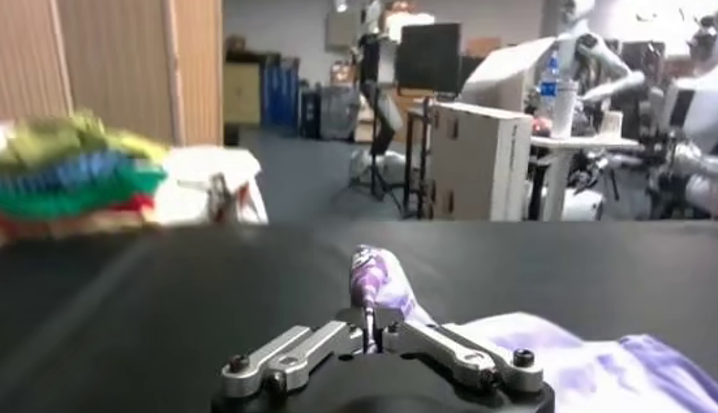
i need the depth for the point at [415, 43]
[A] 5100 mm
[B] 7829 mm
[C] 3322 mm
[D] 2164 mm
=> D
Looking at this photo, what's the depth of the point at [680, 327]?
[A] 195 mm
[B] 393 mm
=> B
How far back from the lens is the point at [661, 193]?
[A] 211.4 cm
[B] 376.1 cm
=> A
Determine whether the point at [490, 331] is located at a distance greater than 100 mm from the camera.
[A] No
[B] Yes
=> B
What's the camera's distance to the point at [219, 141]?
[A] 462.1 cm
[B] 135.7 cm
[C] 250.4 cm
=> C
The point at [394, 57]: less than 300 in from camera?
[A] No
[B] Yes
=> B
